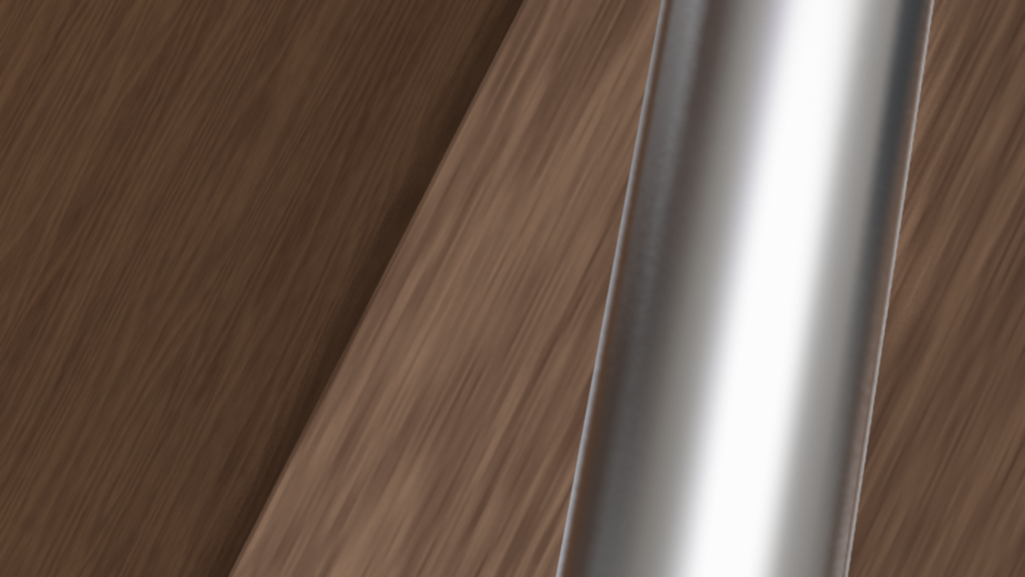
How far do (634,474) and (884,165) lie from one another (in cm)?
9.9

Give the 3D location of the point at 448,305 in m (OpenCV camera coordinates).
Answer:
(-0.027, 0.007, 1.082)

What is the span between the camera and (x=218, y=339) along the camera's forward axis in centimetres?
182.2

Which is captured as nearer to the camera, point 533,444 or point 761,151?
point 761,151

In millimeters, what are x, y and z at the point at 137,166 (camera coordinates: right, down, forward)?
(-271, -88, 1839)

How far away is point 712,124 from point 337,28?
49.99 inches

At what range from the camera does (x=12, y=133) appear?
1840 millimetres

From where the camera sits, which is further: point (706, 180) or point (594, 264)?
point (594, 264)

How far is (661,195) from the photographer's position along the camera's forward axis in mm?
610

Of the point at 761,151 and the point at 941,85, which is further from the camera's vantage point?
the point at 941,85

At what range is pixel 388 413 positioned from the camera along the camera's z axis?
1.075 m

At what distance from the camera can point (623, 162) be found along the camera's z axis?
1092mm

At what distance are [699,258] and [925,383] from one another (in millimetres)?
504

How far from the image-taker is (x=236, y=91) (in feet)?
6.061

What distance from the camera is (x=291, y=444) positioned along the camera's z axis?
1813mm

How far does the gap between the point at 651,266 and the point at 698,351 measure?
0.088ft

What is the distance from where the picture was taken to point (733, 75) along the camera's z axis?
0.609 m

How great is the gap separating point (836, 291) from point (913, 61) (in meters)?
0.067

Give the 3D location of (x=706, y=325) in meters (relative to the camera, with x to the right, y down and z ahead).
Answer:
(0.045, 0.009, 0.590)

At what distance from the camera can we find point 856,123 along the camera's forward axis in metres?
0.608

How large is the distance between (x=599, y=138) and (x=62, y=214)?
0.823 metres
